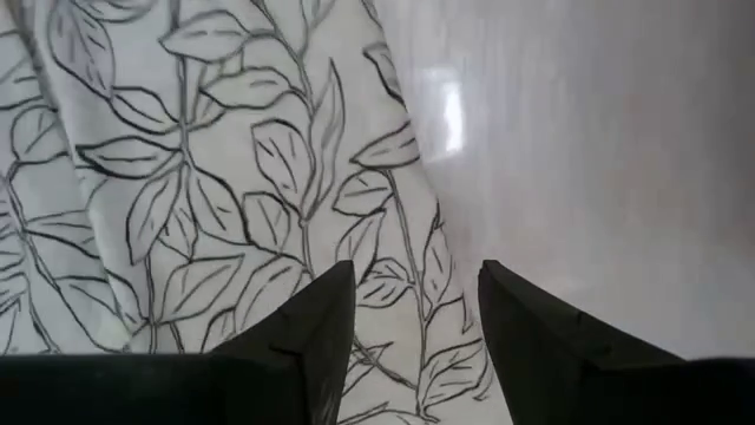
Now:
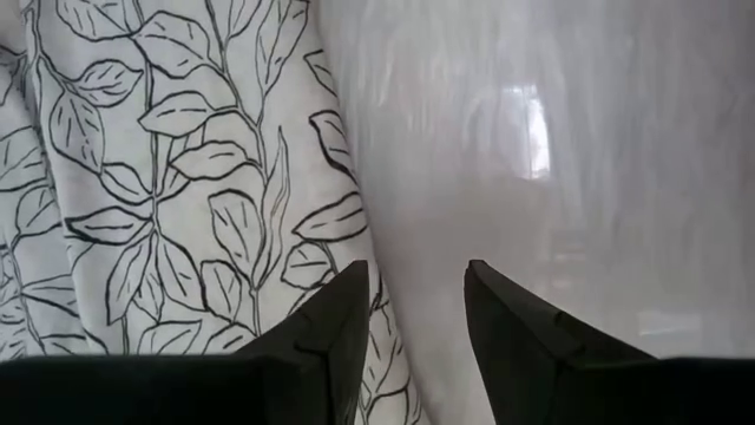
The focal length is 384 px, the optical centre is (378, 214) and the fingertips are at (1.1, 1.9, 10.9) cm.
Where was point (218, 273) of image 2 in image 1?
[263, 205]
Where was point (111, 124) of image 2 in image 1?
[122, 43]
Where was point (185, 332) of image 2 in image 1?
[224, 268]
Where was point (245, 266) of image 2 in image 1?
[293, 197]
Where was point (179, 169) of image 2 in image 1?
[214, 96]
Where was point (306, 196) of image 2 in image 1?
[367, 125]
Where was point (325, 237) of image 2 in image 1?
[387, 164]
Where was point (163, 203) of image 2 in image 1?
[195, 133]
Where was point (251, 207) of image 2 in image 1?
[299, 137]
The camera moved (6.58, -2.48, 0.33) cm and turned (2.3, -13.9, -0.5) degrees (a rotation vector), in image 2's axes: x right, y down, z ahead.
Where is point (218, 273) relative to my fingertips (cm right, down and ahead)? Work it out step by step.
Same point in image 1: (263, 205)
Lens distortion: small
Without the rotation = (263, 205) rotated by (-2.3, 13.9, 0.5) degrees = (359, 220)
Shift in x = 359 - 218 = 141 px
Pixels from centre = 359 - 378 = -19 px
Depth = (focal length * move right - pixels from centre * move ahead) / shift = (384 * 6.58 - (-19) * 0.33) / 141 = (2526.72 - (-6.27)) / 141 = 2532.99 / 141 = 18.0 cm
Right of the camera = (x - centre x) * depth / focal length = (218 - 378) * 18.0 / 384 = -7.5 cm
Down from the camera = (y - centre y) * depth / focal length = (273 - 214) * 18.0 / 384 = 2.8 cm
Offset = (right, down, depth) - fingertips = (-7.5, 2.8, 18.0) - (1.1, 1.9, 10.9) = (-8.6, 0.9, 7.1) cm
If I closed now, would that point be between the fingertips? no
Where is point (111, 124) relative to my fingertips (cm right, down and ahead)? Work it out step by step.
Same point in image 1: (122, 43)
Lens distortion: small
Without the rotation = (122, 43) rotated by (-2.3, 13.9, 0.5) degrees = (244, 78)
Shift in x = 244 - 111 = 133 px
Pixels from centre = 244 - 378 = -134 px
Depth = (focal length * move right - pixels from centre * move ahead) / shift = (384 * 6.58 - (-134) * 0.33) / 133 = (2526.72 - (-44.22)) / 133 = 2570.94 / 133 = 19.3 cm
Right of the camera: about -13.6 cm
Down from the camera: about -4.6 cm
Offset = (right, down, depth) - fingertips = (-13.6, -4.6, 19.3) - (1.1, 1.9, 10.9) = (-14.7, -6.5, 8.4) cm
If I closed now, would that point be between the fingertips? no
